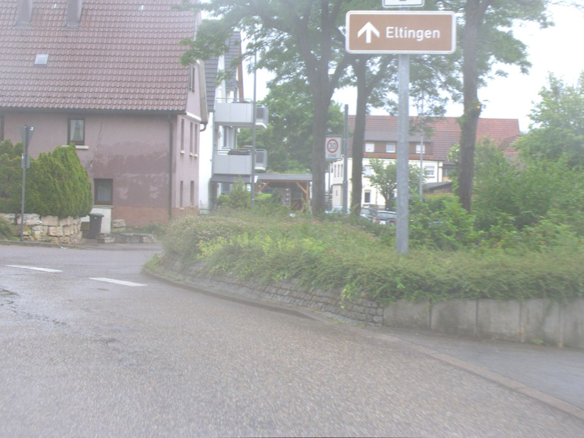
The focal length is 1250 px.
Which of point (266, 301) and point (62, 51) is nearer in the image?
point (266, 301)

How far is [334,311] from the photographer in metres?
14.5

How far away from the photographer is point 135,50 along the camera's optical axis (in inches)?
2046

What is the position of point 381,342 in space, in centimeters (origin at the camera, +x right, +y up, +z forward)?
(91, -124, 1265)

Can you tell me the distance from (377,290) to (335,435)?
6.09 m

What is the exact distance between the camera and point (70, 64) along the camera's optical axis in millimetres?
51551

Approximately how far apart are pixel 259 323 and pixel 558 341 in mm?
3393

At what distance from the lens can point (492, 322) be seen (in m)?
13.4

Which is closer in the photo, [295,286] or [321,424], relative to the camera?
[321,424]

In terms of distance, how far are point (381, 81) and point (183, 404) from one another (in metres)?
20.4

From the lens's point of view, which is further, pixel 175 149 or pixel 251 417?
pixel 175 149

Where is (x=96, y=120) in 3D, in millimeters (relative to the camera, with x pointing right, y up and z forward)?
(-7863, 3932, 50320)

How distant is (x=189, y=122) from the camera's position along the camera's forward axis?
50973mm

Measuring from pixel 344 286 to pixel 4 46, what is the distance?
40351mm

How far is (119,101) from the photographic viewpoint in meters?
50.1

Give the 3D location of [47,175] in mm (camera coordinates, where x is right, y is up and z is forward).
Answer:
(-7578, 1341, 38880)

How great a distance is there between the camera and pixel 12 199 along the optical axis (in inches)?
1514

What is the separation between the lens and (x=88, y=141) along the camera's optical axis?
5046cm

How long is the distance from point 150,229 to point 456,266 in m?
36.1

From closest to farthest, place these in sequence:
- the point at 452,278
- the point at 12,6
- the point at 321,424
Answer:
the point at 321,424 < the point at 452,278 < the point at 12,6

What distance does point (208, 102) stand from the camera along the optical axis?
185 ft

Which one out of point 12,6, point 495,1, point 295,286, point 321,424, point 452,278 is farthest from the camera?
point 12,6

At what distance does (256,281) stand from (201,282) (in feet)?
6.01
